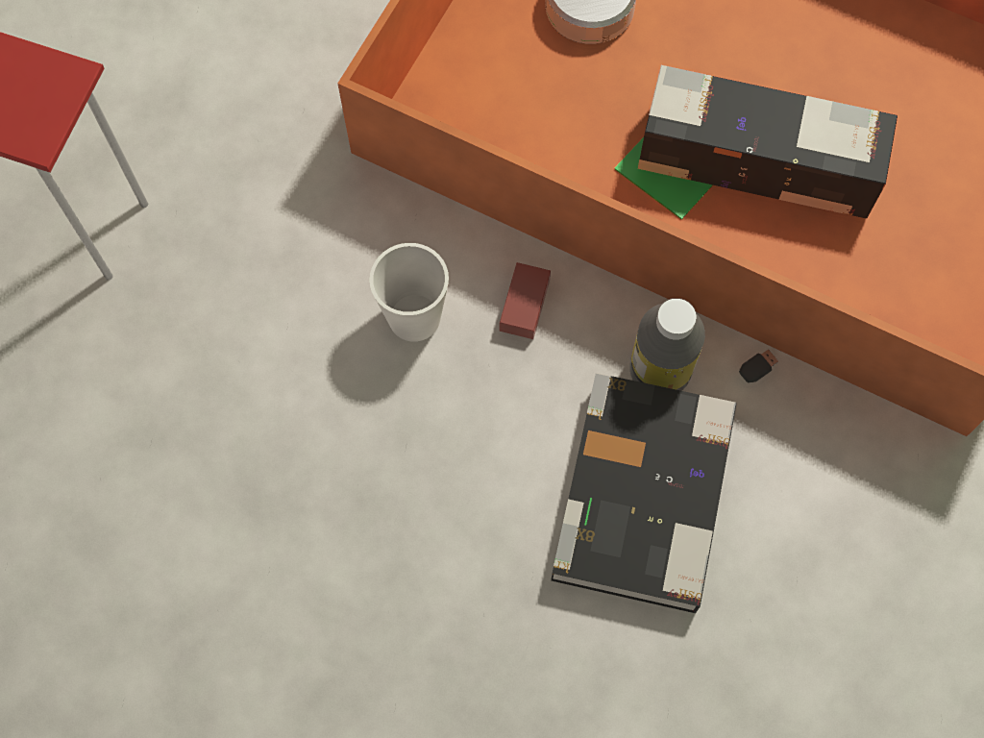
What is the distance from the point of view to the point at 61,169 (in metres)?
1.30

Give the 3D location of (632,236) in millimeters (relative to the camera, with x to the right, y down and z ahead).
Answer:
(117, -110, 1183)

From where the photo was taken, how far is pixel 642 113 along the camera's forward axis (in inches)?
51.89

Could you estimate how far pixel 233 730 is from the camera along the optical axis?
1128 mm

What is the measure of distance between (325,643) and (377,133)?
0.44 meters

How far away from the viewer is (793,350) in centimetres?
122.6

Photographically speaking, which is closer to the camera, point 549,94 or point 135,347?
point 135,347

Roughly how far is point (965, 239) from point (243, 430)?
660 mm

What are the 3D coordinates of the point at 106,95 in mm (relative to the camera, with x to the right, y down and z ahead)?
(-361, -256, 1330)

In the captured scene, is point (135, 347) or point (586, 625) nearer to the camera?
point (586, 625)

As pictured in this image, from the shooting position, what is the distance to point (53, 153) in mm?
1050

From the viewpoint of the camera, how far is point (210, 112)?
1323mm

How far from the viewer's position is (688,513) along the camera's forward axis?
1.16 m

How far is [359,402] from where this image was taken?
4.015 feet

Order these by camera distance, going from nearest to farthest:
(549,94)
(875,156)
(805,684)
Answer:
1. (805,684)
2. (875,156)
3. (549,94)

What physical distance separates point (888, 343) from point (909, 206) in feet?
0.68

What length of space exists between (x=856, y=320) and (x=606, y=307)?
22.8 cm
